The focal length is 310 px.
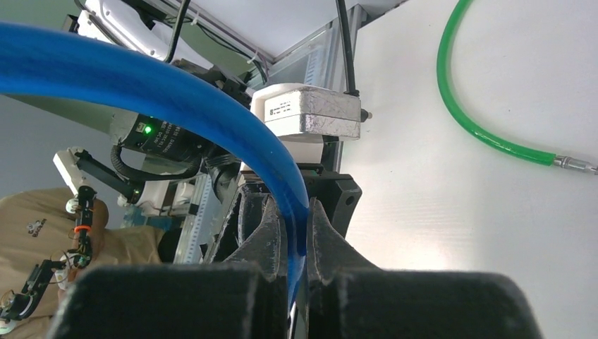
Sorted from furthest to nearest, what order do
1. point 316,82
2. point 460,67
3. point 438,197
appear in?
point 316,82, point 460,67, point 438,197

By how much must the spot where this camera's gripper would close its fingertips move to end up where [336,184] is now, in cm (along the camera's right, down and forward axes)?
(2.5, -0.7, 5.4)

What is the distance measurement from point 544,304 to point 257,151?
29.9cm

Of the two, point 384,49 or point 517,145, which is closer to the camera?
point 517,145

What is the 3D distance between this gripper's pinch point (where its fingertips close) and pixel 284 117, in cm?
5.1

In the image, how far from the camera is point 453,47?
0.410 m

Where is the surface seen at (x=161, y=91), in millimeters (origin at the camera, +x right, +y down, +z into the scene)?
(-34, -19, 73)

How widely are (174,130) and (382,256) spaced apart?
0.960 feet

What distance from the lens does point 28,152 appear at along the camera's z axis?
1600mm

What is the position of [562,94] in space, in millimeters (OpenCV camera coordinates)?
(258, -75, 298)

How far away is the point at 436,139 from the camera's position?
0.384 m

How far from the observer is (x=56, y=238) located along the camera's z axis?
2.735ft

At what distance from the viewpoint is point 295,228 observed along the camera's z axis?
0.343 feet

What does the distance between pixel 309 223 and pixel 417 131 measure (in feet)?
1.129

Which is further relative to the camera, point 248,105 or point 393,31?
point 393,31

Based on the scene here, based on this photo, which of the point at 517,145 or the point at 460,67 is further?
the point at 460,67

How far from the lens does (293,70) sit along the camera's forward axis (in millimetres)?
721

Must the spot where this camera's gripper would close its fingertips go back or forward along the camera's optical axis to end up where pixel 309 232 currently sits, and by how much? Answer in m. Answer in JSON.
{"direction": "back", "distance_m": 0.048}

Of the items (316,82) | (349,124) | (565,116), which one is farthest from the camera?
(316,82)

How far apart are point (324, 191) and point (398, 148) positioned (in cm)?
25.3

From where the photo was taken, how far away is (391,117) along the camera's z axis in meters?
0.451

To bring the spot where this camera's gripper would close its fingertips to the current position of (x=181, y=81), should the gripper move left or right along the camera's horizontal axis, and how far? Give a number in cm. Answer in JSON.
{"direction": "left", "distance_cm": 2.9}

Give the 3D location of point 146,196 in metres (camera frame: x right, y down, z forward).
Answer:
(-0.524, 0.091, 1.022)

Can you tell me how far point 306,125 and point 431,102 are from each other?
0.309m

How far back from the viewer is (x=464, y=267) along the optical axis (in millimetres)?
312

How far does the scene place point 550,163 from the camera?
0.282m

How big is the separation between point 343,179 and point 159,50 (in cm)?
28.0
